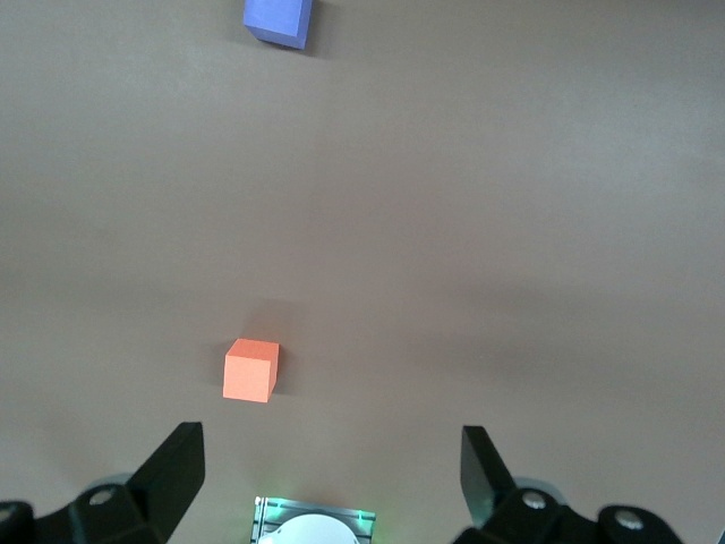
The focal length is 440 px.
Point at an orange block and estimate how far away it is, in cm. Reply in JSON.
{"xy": [250, 372], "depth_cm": 57.6}
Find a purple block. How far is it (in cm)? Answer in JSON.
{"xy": [278, 19], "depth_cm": 47.4}
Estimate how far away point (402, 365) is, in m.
0.642
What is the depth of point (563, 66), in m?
0.540
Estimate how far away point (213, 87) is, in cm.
54.4
